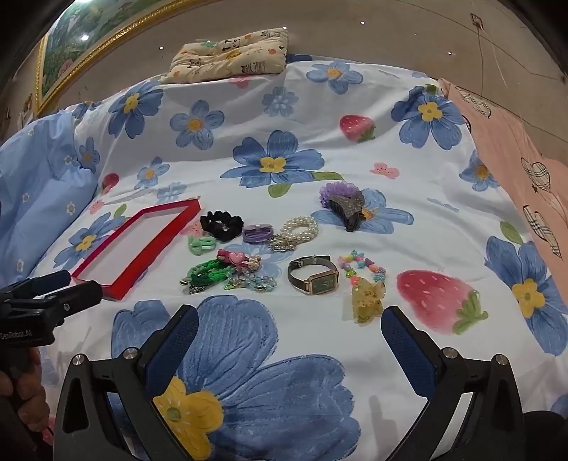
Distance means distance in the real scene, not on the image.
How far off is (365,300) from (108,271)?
1.457 feet

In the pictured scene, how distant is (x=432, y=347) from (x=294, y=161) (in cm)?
59.7

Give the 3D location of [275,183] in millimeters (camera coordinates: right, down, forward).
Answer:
(-31, -149, 526)

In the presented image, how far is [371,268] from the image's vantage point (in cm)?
25.8

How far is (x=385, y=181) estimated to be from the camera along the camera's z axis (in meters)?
0.488

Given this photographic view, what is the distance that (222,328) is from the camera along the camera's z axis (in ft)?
0.640

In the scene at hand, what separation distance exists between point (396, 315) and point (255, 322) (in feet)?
0.479

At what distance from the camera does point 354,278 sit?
0.250m

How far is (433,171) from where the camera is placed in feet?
1.568

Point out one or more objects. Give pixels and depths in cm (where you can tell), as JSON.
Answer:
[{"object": "small patterned cushion", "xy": [231, 57]}, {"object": "shallow red box", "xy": [170, 231], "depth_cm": 37.4}, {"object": "green chain", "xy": [209, 273]}, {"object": "light blue pillow", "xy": [39, 177]}, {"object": "pink blanket", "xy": [525, 153]}, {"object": "watch", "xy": [314, 275]}]

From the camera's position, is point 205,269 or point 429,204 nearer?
point 205,269

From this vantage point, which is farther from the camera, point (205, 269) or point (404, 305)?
point (205, 269)

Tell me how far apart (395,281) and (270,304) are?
147 mm

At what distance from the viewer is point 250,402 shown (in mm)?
138

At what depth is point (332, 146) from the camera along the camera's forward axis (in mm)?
602

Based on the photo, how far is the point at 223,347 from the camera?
0.589ft

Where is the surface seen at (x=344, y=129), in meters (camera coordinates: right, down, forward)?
(0.171, -0.347, 0.587)

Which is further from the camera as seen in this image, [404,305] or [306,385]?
[404,305]
